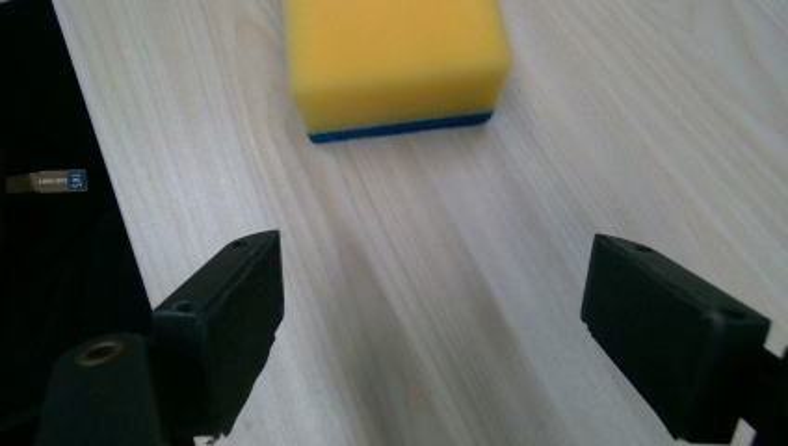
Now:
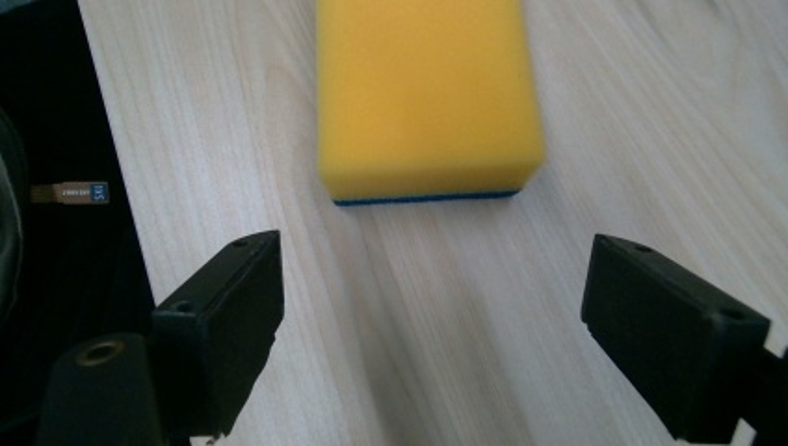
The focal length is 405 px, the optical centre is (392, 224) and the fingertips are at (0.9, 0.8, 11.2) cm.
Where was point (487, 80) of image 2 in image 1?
out of view
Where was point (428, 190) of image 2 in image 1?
[402, 116]
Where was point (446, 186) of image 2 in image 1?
[420, 109]
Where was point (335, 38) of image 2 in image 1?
out of view
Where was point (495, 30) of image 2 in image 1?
out of view
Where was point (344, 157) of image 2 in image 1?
[315, 70]
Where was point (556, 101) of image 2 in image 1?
[521, 32]
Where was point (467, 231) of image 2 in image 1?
[448, 165]
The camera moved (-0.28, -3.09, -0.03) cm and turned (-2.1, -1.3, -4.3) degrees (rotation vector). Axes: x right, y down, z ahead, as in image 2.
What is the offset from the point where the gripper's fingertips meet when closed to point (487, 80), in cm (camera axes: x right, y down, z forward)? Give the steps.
Match in image 1: out of view, so can't triangulate
Depth ~ 12.6 cm
Right of the camera = (x - centre x) * depth / focal length = (487 - 392) * 12.6 / 405 = 3.0 cm
Down from the camera = (y - centre y) * depth / focal length = (80 - 224) * 12.6 / 405 = -4.5 cm
From the fingertips = (right, down, depth) - fingertips = (3.0, -4.5, 12.6) - (0.9, 0.8, 11.2) = (2.1, -5.3, 1.4) cm
Would closing now pinch that exact spot? no
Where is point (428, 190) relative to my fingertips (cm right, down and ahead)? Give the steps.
Match in image 1: (402, 116)
Lens distortion: small
Corrected for the turn = (402, 116) rotated by (2.1, 1.3, 4.3) degrees = (420, 101)
Disparity in y = 101 - 190 = -89 px
Pixels from centre = 101 - 224 = -123 px
Depth = (focal length * move down - pixels from centre * move ahead) / disparity = (405 * (-3.09) - (-123) * (-0.03)) / (-89) = (-1251.45 - 3.69) / (-89) = -1255.14 / (-89) = 14.1 cm
Right of the camera = (x - centre x) * depth / focal length = (428 - 392) * 14.1 / 405 = 1.3 cm
Down from the camera = (y - centre y) * depth / focal length = (190 - 224) * 14.1 / 405 = -1.2 cm
From the fingertips = (right, down, depth) - fingertips = (1.3, -1.2, 14.1) - (0.9, 0.8, 11.2) = (0.4, -2.0, 2.9) cm
Would closing now pinch that exact spot? no
